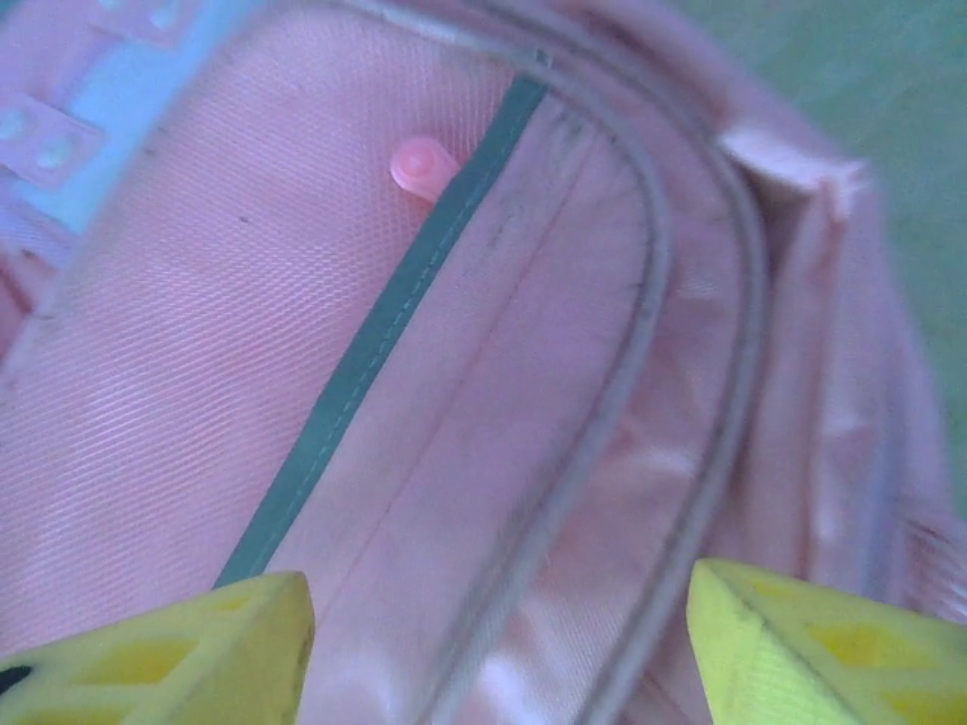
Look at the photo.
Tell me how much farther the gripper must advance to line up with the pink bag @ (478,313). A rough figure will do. 7 cm
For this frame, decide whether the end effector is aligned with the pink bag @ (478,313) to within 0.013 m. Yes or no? no
